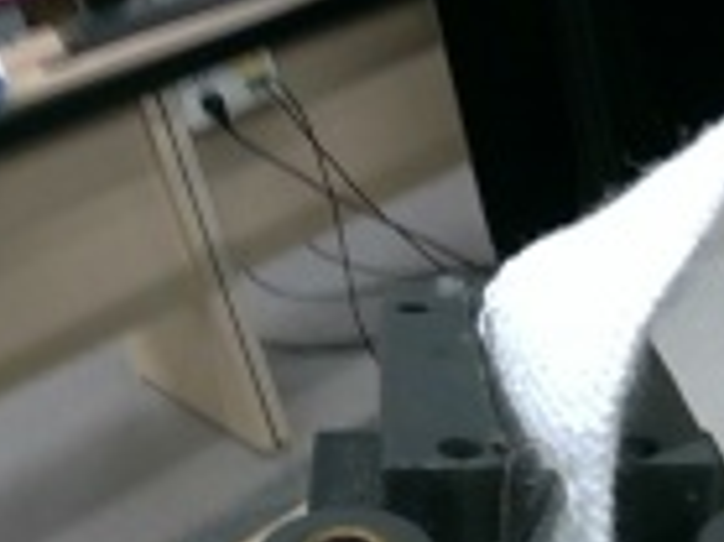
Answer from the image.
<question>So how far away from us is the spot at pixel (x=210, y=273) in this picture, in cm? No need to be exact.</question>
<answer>193 centimeters</answer>
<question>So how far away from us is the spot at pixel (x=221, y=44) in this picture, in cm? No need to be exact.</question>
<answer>181 centimeters</answer>
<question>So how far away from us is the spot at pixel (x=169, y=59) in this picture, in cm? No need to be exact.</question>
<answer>176 centimeters</answer>
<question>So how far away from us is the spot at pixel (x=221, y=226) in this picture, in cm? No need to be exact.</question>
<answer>193 centimeters</answer>
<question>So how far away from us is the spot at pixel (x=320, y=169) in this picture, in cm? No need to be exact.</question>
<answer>200 centimeters</answer>
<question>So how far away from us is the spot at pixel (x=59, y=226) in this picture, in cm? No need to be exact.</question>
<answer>175 centimeters</answer>
